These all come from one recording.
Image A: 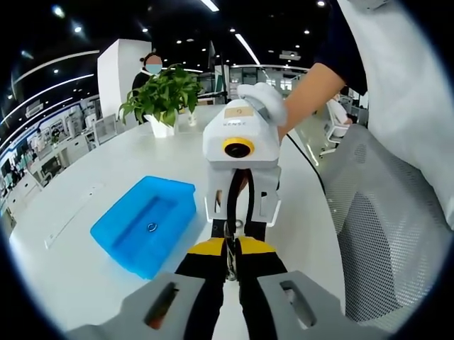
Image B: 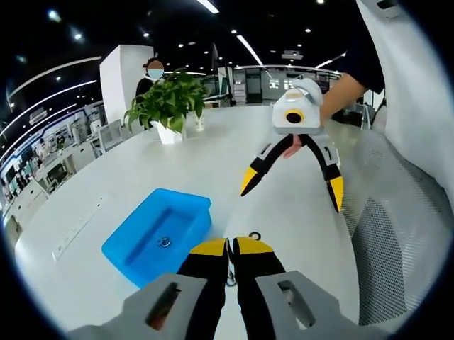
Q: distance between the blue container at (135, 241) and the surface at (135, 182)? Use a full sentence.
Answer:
distance from the blue container at (135, 241) to the surface at (135, 182) is roughly 24.5 centimetres
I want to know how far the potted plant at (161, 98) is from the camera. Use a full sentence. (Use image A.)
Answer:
The potted plant at (161, 98) is at a depth of 51.1 centimetres.
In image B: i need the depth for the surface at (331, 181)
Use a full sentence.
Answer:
Measured from the camera, the surface at (331, 181) is 17.0 centimetres away.
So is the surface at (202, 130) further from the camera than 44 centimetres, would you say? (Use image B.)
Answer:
yep
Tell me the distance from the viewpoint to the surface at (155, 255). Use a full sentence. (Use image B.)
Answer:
In camera coordinates, the surface at (155, 255) has a depth of 19.1 centimetres.
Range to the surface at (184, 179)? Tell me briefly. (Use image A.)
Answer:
The depth at the surface at (184, 179) is 35.0 centimetres.
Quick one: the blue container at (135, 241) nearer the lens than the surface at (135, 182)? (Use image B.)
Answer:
yep
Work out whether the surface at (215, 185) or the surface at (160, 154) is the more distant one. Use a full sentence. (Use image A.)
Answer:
Measured from the camera, the farther of the surface at (215, 185) and the surface at (160, 154) is the surface at (160, 154).
